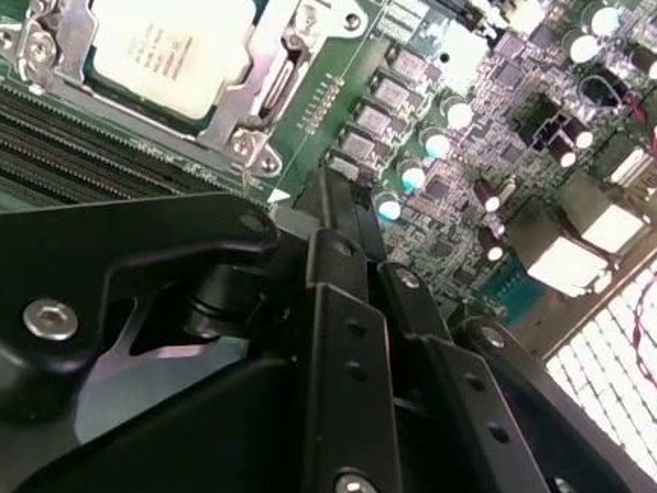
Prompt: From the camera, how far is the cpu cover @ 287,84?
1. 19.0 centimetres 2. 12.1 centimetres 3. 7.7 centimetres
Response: 1

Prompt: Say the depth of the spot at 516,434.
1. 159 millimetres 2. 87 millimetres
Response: 2

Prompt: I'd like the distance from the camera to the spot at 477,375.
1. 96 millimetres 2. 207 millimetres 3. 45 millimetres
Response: 1

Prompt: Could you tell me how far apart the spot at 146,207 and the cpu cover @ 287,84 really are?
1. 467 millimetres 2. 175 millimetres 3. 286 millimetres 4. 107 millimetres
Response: 4

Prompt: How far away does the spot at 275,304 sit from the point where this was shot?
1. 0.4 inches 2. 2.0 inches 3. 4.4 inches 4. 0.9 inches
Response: 3

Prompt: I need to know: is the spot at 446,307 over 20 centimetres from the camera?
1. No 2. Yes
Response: 2

